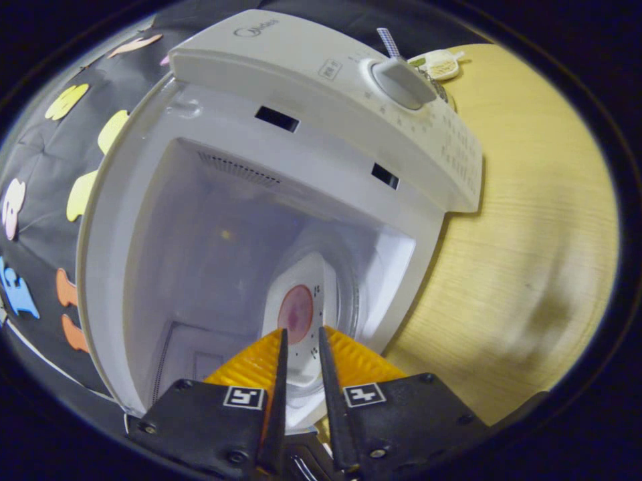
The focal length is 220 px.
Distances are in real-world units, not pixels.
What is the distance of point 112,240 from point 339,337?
14.5 cm

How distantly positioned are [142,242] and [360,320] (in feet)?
0.56

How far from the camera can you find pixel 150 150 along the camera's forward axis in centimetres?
7.0

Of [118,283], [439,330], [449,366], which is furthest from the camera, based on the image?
[439,330]

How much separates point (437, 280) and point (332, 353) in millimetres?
124

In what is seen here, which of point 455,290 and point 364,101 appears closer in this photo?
point 364,101

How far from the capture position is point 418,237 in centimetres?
15.9

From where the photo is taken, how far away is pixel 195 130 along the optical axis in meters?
0.08

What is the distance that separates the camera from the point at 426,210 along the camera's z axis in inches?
6.21

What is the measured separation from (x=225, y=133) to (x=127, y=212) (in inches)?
2.64

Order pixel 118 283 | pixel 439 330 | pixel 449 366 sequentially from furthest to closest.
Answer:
1. pixel 439 330
2. pixel 449 366
3. pixel 118 283

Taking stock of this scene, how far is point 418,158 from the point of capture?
112 mm

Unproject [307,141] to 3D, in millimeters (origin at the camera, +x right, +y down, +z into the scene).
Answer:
(-6, -62, 108)

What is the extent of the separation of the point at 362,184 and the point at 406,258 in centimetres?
7.6

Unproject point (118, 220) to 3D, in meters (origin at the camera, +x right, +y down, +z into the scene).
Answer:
(-0.097, -0.012, 0.069)

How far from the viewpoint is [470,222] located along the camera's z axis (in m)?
0.16

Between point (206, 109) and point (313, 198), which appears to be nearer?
point (206, 109)

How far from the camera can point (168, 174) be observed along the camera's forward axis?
0.09 metres

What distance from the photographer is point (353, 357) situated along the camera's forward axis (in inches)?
3.83

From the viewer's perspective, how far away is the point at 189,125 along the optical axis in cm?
7.6

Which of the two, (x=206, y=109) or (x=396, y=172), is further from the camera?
(x=396, y=172)

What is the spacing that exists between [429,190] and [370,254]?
0.272 feet

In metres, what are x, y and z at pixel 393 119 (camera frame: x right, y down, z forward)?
(0.040, -0.071, 0.091)
